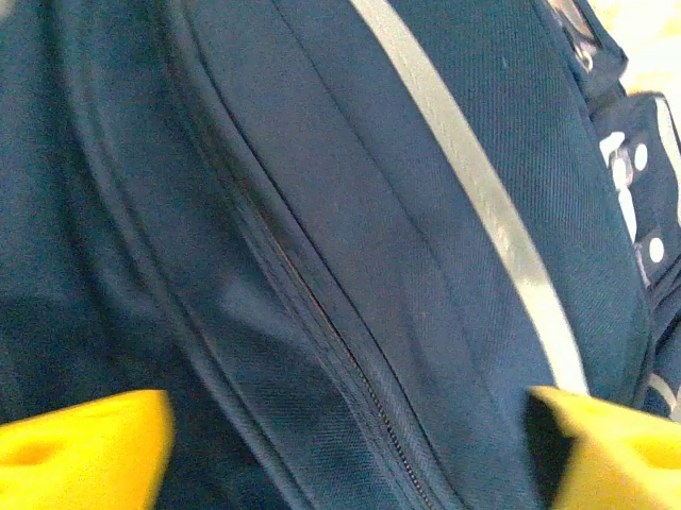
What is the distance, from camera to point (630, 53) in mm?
460

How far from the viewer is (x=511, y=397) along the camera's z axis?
0.135 meters

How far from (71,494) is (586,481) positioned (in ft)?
0.267

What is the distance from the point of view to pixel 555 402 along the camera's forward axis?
7.9 cm

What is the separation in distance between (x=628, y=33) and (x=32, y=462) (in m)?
0.579

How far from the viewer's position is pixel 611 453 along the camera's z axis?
63mm

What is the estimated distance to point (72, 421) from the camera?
0.250 ft

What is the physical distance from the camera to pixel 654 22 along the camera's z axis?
0.423 metres

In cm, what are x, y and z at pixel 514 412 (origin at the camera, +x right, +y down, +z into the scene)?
(5.8, 5.1, 13.5)

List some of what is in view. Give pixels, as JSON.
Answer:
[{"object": "closed zipper", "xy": [352, 358]}]

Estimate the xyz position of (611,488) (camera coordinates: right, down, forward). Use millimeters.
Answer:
(41, 34, 61)

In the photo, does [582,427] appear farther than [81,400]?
No

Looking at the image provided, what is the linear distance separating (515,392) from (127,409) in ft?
0.378

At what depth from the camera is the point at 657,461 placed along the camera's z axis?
0.070 meters

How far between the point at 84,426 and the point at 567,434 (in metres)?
0.086

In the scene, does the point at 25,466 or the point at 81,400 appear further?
the point at 81,400

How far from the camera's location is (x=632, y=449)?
0.067 metres
